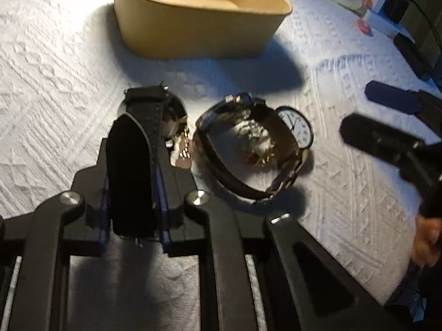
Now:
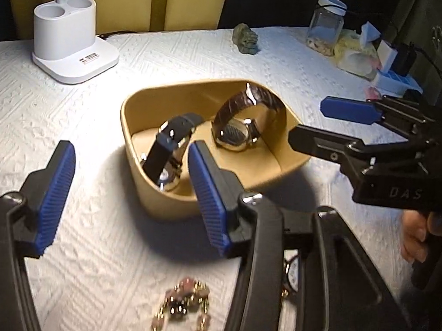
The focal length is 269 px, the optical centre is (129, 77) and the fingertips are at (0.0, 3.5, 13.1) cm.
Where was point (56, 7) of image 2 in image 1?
out of view
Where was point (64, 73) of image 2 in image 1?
out of view
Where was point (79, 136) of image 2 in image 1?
out of view
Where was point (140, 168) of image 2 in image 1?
out of view
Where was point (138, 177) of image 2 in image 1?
[122, 1]
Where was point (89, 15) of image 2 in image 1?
out of view
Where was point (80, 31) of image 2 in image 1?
out of view
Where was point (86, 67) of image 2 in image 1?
out of view
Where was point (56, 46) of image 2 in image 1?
out of view
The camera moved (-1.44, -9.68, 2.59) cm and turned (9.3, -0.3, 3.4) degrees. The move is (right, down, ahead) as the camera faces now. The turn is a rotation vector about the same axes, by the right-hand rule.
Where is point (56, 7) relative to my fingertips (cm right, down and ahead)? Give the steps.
Match in image 1: out of view, so can't triangulate
Depth by eye ≈ 32.9 cm
Right of the camera ≈ -9.4 cm
Down from the camera ≈ -9.1 cm
Offset = (right, down, depth) - fingertips = (-9.4, -9.1, 32.9) - (0.0, 3.5, 13.1) = (-9.4, -12.6, 19.8) cm
Between the fingers? no
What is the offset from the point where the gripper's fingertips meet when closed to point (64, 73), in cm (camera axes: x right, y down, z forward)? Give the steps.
Match in image 1: out of view, so can't triangulate
Depth by eye ≈ 31.6 cm
Right of the camera ≈ -7.9 cm
Down from the camera ≈ -0.5 cm
Offset = (right, down, depth) - fingertips = (-7.9, -0.5, 31.6) - (0.0, 3.5, 13.1) = (-7.9, -4.0, 18.5) cm
Between the fingers? no
